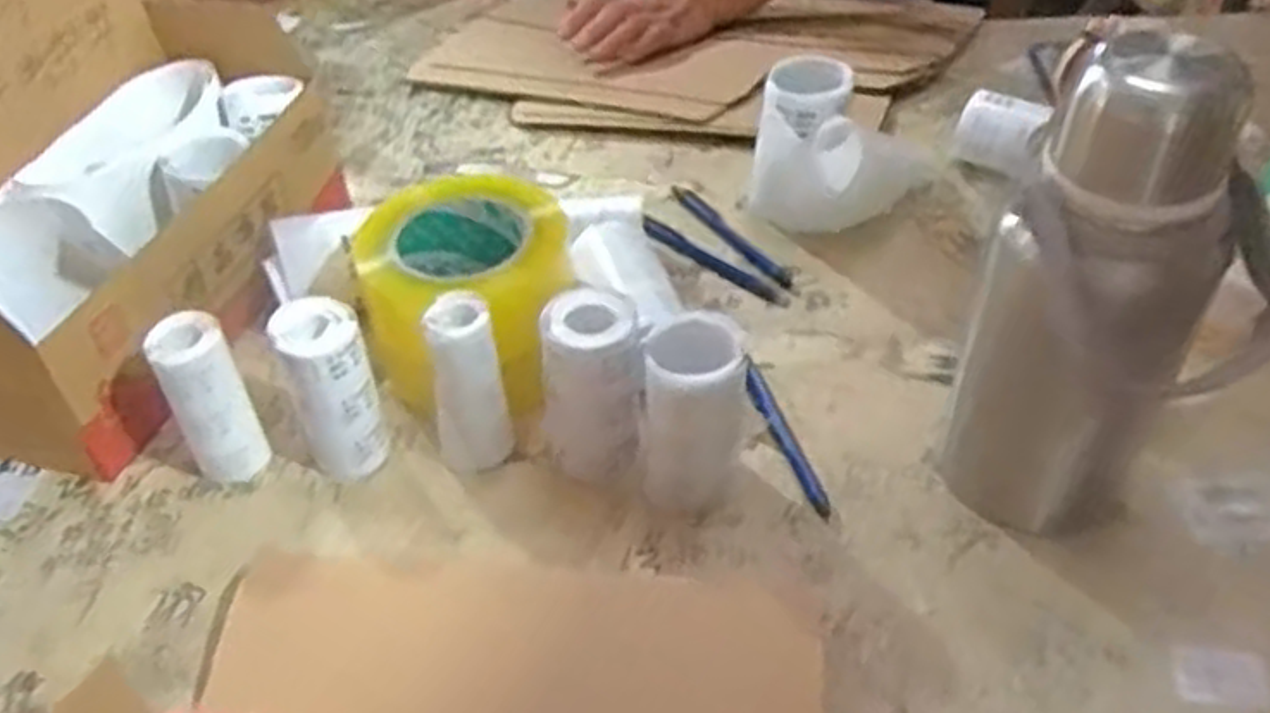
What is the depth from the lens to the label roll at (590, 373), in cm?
60.0
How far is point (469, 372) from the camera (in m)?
0.590
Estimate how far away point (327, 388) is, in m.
0.599
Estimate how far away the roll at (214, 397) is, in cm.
62.8
